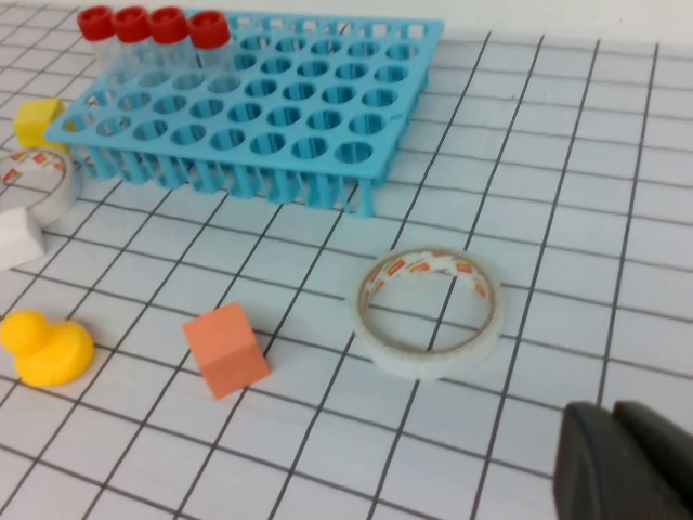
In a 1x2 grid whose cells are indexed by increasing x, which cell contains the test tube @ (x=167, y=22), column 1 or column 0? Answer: column 0
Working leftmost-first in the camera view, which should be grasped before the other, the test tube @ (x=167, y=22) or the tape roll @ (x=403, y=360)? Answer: the test tube
